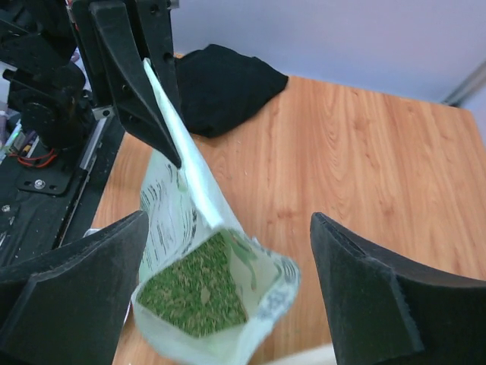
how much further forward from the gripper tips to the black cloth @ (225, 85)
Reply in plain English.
Around 379 millimeters to go.
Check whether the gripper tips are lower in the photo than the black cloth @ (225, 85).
Yes.
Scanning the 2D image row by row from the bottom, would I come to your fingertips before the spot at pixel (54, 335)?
No.
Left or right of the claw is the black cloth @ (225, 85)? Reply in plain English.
Left, as far as I can tell.
